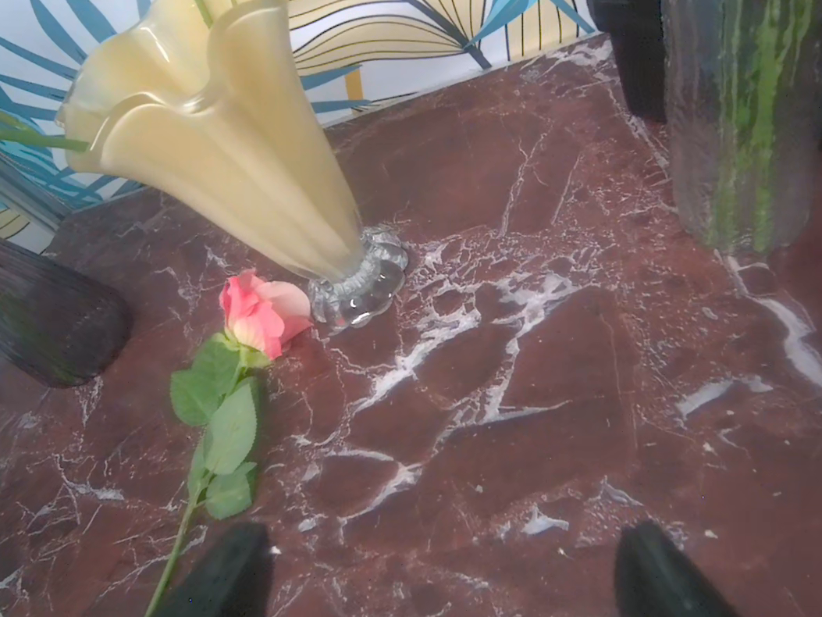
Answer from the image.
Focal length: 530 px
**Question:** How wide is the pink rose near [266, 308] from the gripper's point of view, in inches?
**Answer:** 2.7

